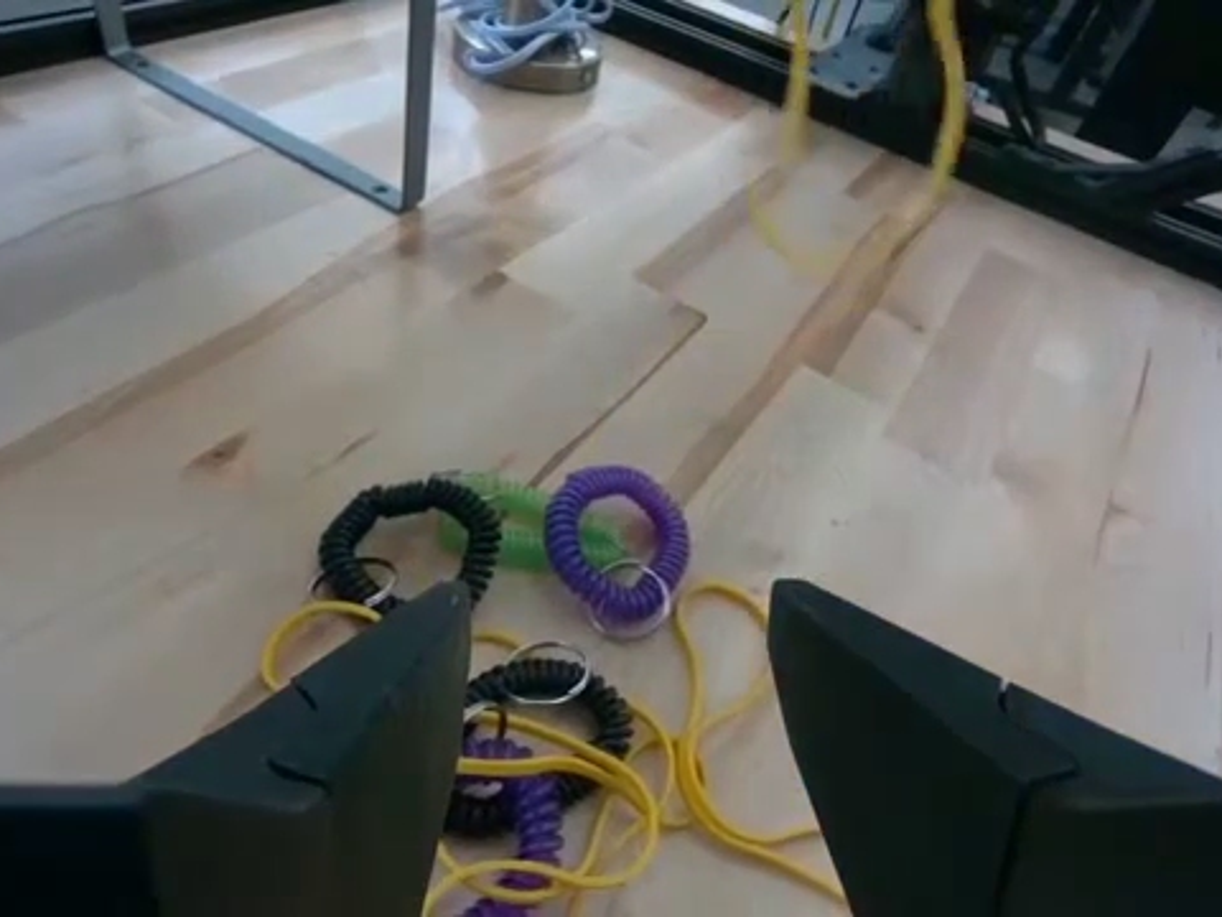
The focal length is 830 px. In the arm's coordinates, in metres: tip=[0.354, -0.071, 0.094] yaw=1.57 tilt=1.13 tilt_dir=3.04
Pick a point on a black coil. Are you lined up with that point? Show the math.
Black coil: pixel (406, 526)
Going straight down, the gripper lands at: (510, 867)
Error right in the picture: about -0.034 m
Error up in the picture: about 0.102 m
Picture right, in the arm's axes = (cos(yaw), sin(yaw)) = (cos(1.57), sin(1.57)) = (0.001, 1.000)
Picture up, in the arm's axes = (-sin(yaw), cos(yaw)) = (-1.000, 0.001)
Move = error right * picture right + error up * picture up = -0.034 * (0.001, 1.000) + 0.102 * (-1.000, 0.001) = (-0.102, -0.034) m
New position = tip + move = (0.354, -0.071) + (-0.102, -0.034) = (0.252, -0.105) m
Length of the move = sqrt((-0.102)^2 + (-0.034)^2) = 0.108 m
Lined up (within 0.02 m)? 0.108 >= 0.02, so no
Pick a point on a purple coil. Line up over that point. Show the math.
Purple coil: pixel (619, 533)
Going straight down, the gripper lands at: (510, 867)
Error right in the picture: about 0.033 m
Error up in the picture: about 0.105 m
Picture right, in the arm's axes = (cos(yaw), sin(yaw)) = (cos(1.57), sin(1.57)) = (0.001, 1.000)
Picture up, in the arm's axes = (-sin(yaw), cos(yaw)) = (-1.000, 0.001)
Move = error right * picture right + error up * picture up = 0.033 * (0.001, 1.000) + 0.105 * (-1.000, 0.001) = (-0.105, 0.033) m
New position = tip + move = (0.354, -0.071) + (-0.105, 0.033) = (0.249, -0.038) m
Length of the move = sqrt((-0.105)^2 + 0.033^2) = 0.110 m
Already lined up (within 0.02 m)? 0.110 >= 0.02, so no
